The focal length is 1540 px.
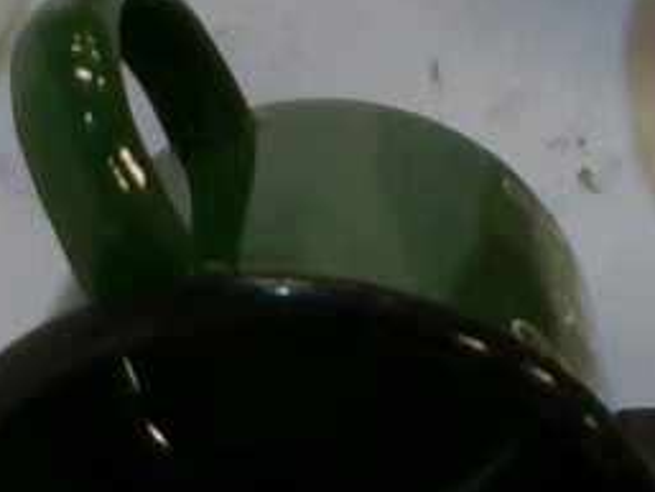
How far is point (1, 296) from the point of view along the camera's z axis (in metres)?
0.323

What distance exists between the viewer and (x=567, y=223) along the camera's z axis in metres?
0.288

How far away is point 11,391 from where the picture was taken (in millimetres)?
146

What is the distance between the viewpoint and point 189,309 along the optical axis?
0.138 metres

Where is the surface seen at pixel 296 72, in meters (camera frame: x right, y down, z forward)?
(-0.006, -0.035, 0.310)

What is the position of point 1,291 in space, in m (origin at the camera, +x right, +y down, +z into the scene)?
(-0.068, 0.010, 0.323)

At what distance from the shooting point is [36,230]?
0.322m

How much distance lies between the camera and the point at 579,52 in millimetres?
292

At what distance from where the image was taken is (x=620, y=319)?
0.283m

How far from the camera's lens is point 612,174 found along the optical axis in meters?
0.287

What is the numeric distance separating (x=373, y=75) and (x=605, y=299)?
0.064 meters

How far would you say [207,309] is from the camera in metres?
0.138

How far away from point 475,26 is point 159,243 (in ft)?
0.550

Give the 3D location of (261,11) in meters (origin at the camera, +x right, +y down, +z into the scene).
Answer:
(-0.014, -0.048, 0.314)
